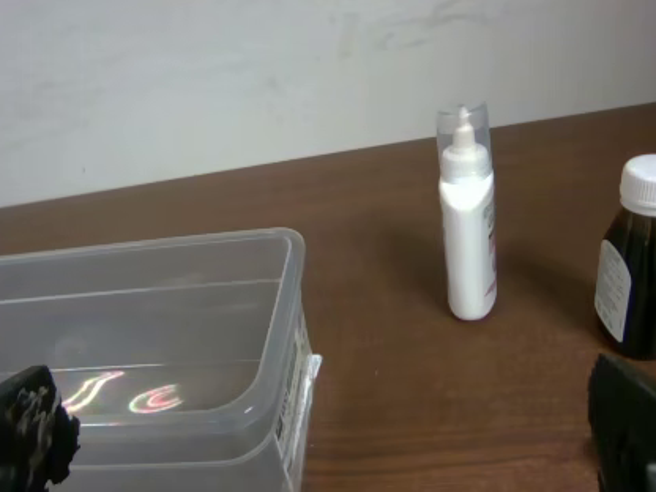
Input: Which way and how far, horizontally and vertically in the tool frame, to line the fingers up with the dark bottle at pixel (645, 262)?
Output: 174 millimeters right / 62 millimeters down
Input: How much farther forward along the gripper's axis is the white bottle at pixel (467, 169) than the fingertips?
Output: 203 millimeters
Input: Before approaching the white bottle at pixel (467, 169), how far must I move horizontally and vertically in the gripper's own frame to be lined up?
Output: 93 millimeters right / 31 millimeters down
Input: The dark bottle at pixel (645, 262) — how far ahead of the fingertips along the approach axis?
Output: 154 millimeters
